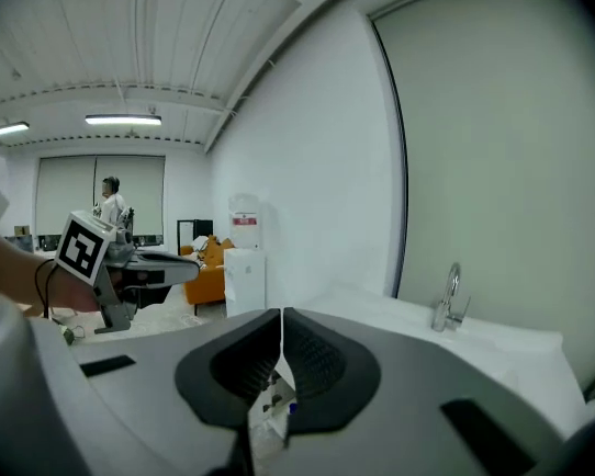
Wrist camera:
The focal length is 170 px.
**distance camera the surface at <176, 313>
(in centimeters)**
162.5 cm

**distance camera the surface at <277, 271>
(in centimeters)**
130.1 cm

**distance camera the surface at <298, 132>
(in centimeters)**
100.4 cm

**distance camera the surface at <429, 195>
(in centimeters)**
60.1 cm

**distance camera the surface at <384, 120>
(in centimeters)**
57.5 cm

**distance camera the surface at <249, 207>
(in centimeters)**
127.5 cm

